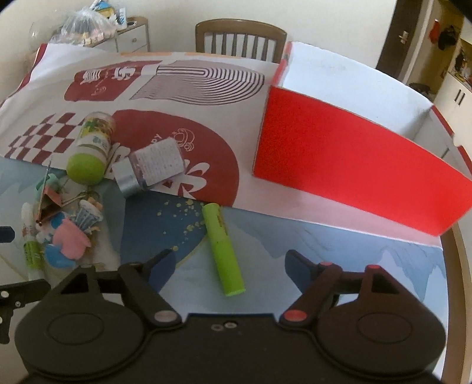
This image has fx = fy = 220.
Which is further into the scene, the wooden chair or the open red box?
The wooden chair is the farther one.
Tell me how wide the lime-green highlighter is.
Something like 1.7 cm.
